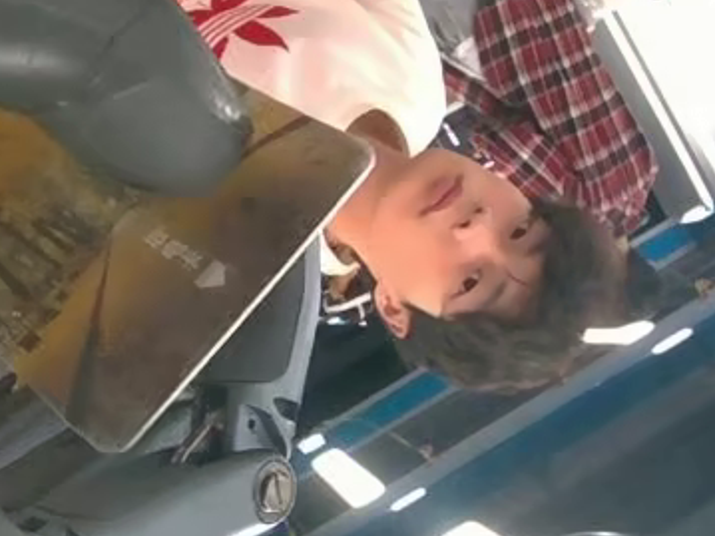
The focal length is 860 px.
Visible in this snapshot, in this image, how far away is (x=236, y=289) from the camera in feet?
0.38

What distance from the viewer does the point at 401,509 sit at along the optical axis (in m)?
3.78

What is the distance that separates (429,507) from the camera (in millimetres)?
3855

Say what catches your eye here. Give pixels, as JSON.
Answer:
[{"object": "brown-gold printed card", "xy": [80, 262]}]

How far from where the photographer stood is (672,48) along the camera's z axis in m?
5.30

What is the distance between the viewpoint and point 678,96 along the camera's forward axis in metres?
5.30
